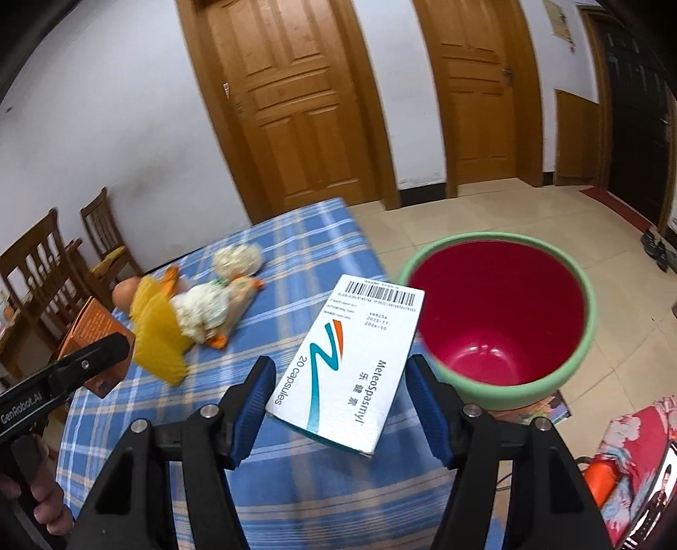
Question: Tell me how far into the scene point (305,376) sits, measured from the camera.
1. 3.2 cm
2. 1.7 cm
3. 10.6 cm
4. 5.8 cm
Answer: 3.

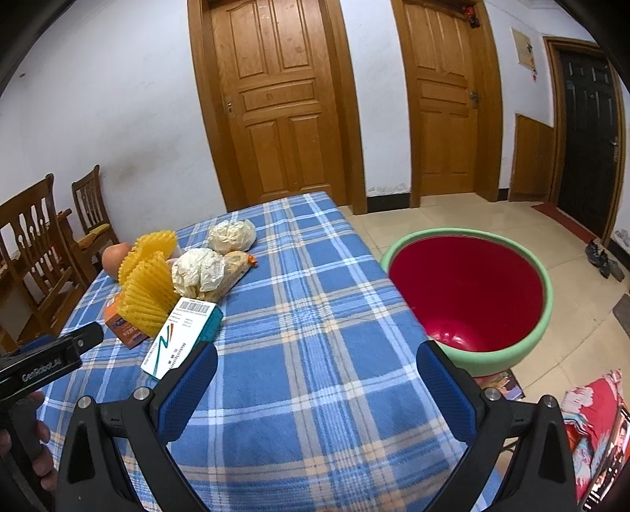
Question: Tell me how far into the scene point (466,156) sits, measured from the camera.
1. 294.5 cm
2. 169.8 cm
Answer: 2.

